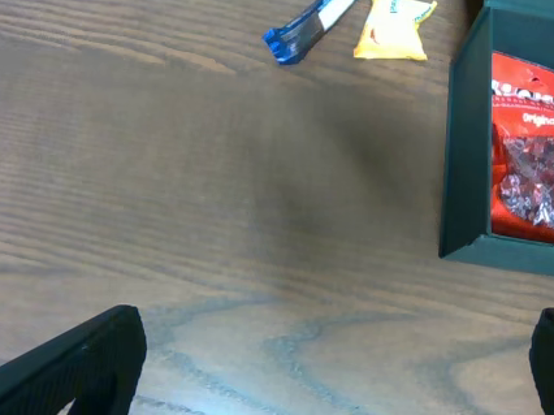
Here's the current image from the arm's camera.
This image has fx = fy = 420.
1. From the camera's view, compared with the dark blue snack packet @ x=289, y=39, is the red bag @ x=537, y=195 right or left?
right
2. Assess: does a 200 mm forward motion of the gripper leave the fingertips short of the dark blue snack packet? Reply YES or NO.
YES
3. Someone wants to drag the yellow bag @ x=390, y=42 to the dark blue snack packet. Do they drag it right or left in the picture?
left
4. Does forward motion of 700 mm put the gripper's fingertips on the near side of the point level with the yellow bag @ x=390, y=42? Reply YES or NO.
NO
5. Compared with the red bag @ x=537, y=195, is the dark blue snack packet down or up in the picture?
up
